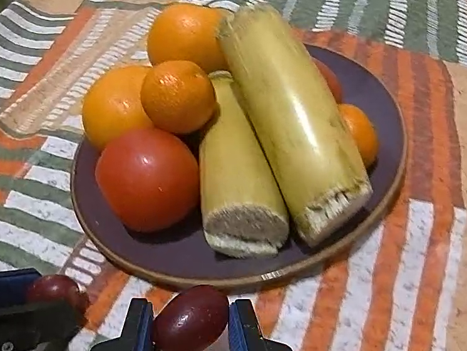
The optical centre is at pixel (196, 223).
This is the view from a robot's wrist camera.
Relative to the camera, where is the dark red grape? Axes are x forward, y right, z down; units are mm.
(162, -57, 30)
